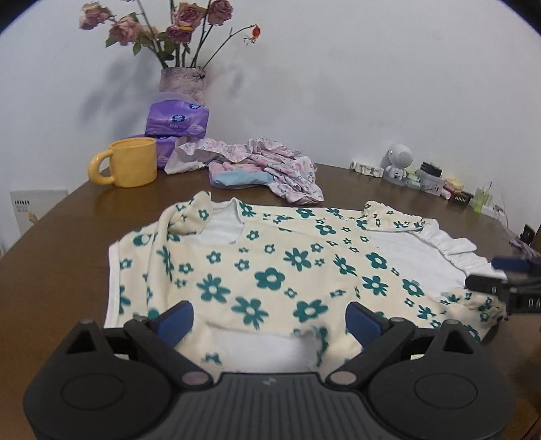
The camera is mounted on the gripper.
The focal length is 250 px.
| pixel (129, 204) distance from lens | 348 mm |
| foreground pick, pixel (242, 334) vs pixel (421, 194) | Pixel (242, 334) |
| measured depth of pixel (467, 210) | 703 mm |
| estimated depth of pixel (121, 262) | 220 mm |
